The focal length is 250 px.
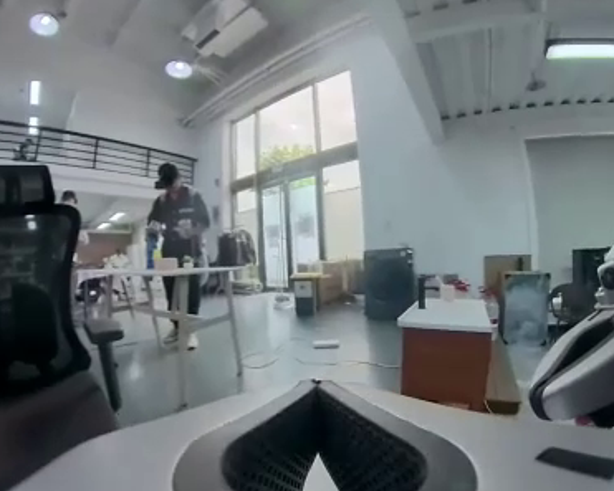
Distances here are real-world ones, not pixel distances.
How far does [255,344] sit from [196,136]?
6681 millimetres

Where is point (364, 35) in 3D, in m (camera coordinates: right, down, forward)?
(1.029, -3.880, 3.781)

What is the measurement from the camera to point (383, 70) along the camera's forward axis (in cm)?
361.3

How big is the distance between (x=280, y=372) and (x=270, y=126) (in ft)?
17.506

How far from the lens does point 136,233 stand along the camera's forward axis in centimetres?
667.5

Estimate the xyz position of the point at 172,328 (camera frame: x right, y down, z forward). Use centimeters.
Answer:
(-147.2, 89.4, 247.3)

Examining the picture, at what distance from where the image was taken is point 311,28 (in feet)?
13.302

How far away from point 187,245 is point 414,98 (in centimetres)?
264.1

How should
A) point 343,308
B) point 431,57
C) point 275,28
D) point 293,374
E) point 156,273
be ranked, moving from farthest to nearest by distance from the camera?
point 275,28 > point 343,308 > point 431,57 > point 293,374 > point 156,273

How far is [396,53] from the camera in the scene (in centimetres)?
167.1

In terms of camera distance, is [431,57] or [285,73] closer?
[431,57]

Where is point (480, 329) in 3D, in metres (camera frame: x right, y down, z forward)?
(0.725, 0.348, 0.879)

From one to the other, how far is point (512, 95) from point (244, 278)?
5851 millimetres

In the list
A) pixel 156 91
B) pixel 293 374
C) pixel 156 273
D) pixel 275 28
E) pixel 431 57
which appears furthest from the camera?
pixel 156 91

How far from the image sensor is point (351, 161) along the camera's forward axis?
4.242 m

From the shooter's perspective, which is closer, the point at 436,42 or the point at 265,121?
the point at 436,42

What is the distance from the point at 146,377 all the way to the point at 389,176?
3.756 meters

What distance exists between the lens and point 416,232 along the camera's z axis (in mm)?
3370

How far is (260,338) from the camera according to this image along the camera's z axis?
241.0cm

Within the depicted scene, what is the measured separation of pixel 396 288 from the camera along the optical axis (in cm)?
281.1

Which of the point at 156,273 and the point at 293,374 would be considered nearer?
the point at 156,273

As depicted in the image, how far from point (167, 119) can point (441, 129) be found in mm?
6560

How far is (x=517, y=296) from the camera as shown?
2.216m
